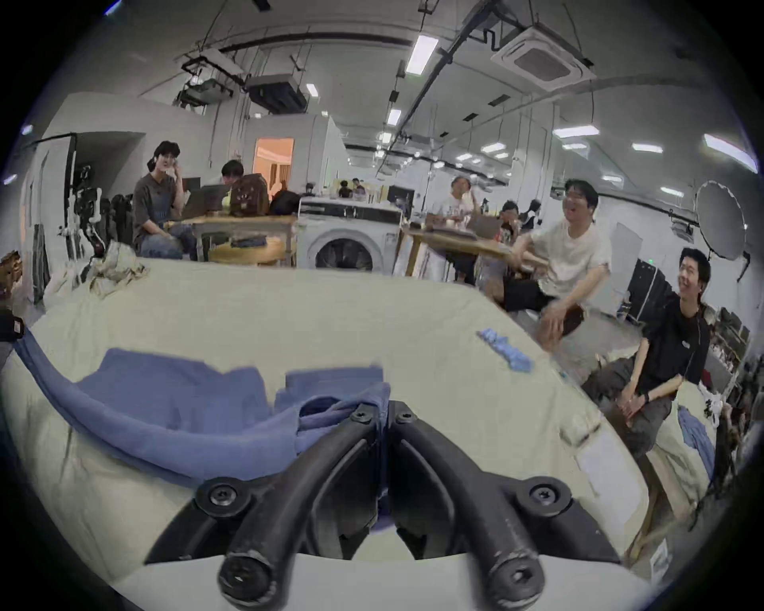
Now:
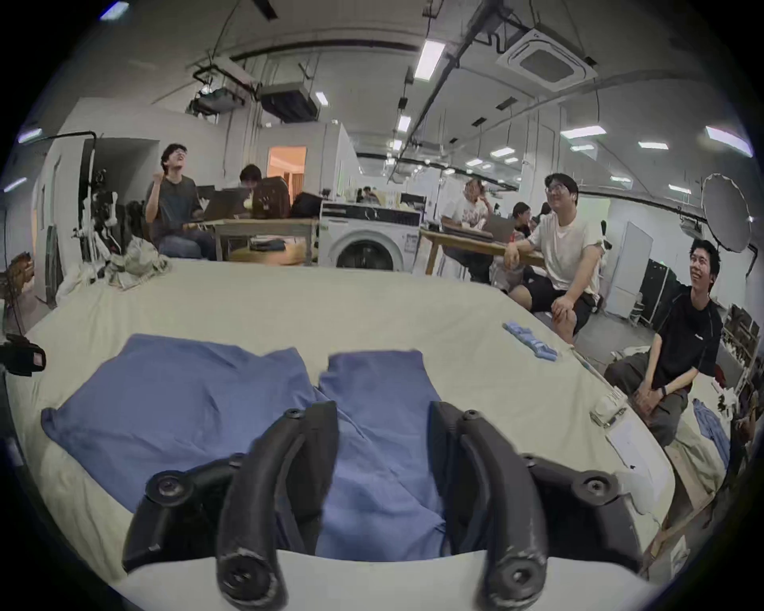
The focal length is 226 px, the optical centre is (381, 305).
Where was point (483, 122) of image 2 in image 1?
[475, 117]
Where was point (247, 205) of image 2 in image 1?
[225, 204]
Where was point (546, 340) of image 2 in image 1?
[523, 349]
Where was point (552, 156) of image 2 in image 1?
[543, 153]
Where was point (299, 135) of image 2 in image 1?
[287, 127]
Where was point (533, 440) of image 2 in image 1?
[492, 466]
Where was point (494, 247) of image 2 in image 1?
[479, 247]
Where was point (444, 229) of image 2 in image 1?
[426, 228]
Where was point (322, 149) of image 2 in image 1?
[309, 141]
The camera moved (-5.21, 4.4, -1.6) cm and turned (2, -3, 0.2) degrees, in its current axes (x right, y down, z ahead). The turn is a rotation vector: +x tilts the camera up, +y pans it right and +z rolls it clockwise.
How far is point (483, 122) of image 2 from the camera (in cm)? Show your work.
In image 1: (475, 117)
Lens distortion: too large to triangulate
Estimated depth ≈ 542.8 cm
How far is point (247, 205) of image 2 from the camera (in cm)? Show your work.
In image 1: (225, 204)
Lens distortion: too large to triangulate
Estimated depth ≈ 110.9 cm
